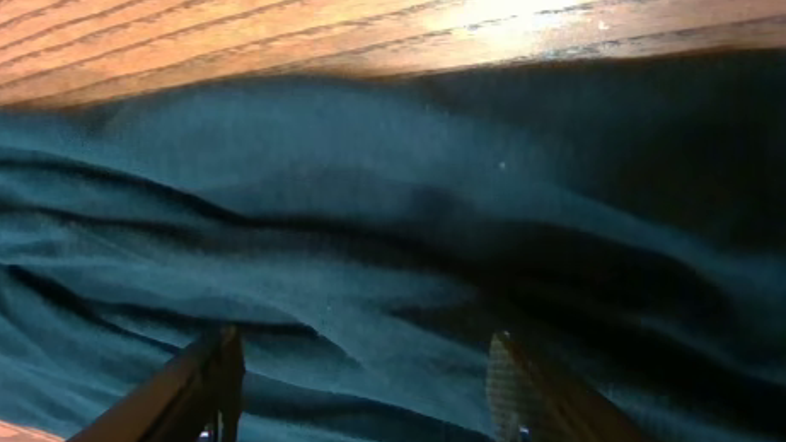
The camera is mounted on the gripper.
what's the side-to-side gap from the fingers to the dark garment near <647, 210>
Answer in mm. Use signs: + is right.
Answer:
64
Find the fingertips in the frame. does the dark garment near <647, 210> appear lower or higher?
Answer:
higher
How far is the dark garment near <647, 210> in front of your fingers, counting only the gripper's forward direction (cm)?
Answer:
4
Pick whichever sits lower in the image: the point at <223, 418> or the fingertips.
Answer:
the point at <223, 418>
